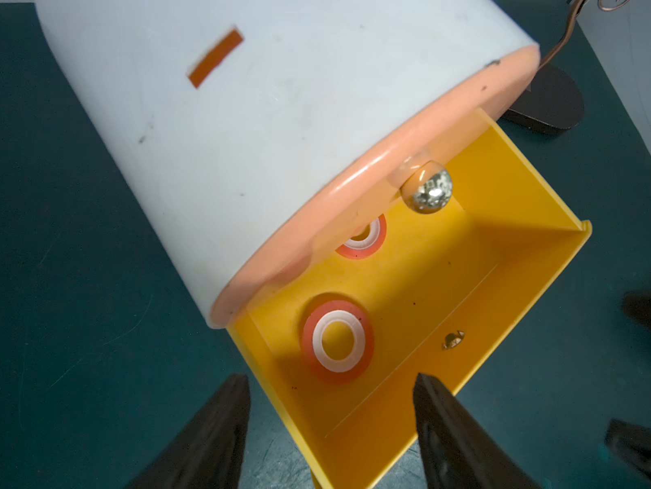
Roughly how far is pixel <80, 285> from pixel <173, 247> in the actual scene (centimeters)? 25.4
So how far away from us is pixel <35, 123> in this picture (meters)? 0.309
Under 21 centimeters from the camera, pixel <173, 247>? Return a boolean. true
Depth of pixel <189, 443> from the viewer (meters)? 0.067
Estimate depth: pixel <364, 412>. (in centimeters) 21.3
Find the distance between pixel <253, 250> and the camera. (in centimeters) 8.5
